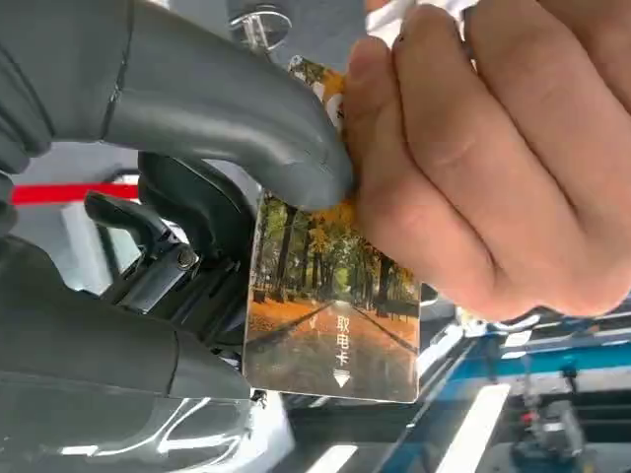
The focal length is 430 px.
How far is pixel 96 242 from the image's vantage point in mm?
3452

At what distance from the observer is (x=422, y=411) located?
11.039ft

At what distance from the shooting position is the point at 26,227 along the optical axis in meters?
3.600

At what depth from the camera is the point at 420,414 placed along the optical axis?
3.330 meters
